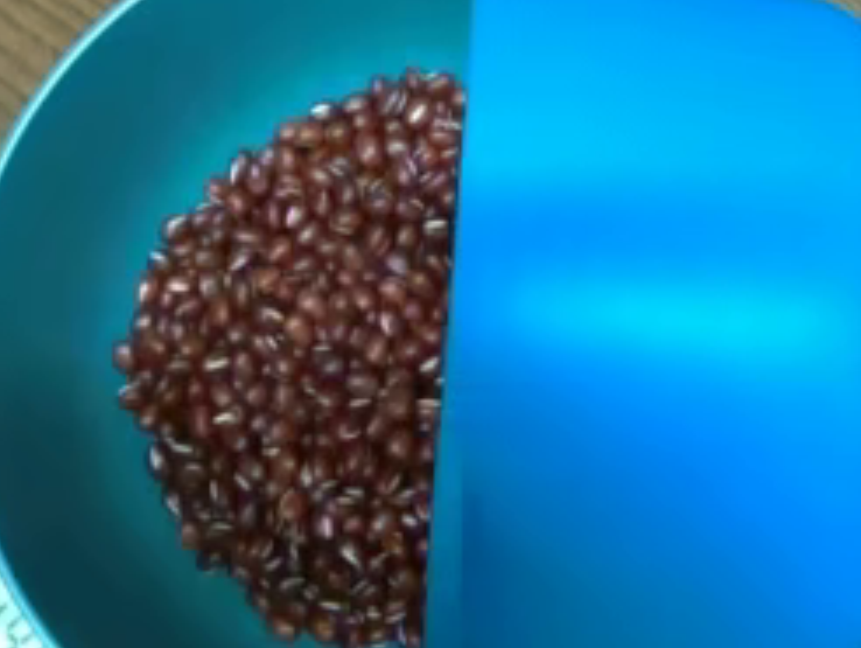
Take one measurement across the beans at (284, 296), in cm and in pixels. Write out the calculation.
Actual size ≈ 11.0 cm
Edge pixels: (259, 614), (299, 115)
Apparent size = √((299 − 259)² + (614 − 115)²) = 501 px
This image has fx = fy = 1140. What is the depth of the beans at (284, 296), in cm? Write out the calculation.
Distance = focal length × actual size / apparent size = 1140 × 11.0 / 501 = 25.0 cm
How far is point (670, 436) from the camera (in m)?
0.102
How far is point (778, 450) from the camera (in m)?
0.103
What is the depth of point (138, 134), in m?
0.229
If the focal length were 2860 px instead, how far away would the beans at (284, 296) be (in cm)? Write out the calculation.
Distance = focal length × actual size / apparent size = 2860 × 11.0 / 501 = 62.8 cm
